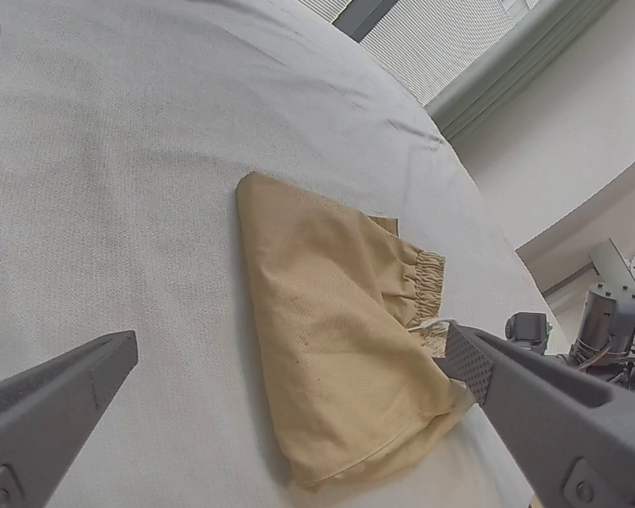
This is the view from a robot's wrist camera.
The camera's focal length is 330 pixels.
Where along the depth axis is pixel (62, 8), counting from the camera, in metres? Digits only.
0.215
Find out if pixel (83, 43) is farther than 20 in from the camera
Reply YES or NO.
NO
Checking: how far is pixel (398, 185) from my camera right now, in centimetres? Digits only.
57.0
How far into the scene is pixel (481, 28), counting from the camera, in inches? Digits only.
53.7
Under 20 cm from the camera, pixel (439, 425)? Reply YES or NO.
NO
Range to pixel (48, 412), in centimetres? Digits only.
5.5
